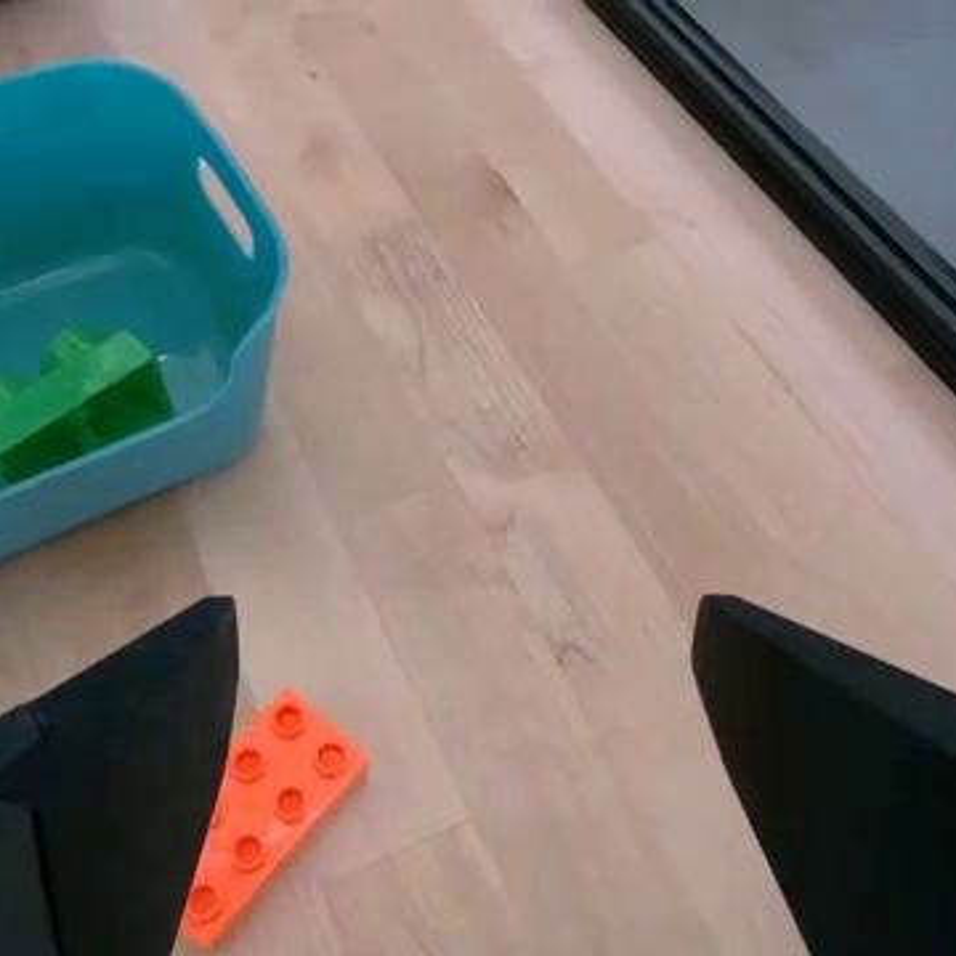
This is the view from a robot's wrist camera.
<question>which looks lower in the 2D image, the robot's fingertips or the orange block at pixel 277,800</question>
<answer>the orange block at pixel 277,800</answer>
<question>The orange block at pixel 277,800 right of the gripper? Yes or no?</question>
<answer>no</answer>
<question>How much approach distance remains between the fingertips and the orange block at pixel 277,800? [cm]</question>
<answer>8.8 centimeters</answer>
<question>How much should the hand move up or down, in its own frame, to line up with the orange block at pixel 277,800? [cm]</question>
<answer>10.3 centimeters down</answer>
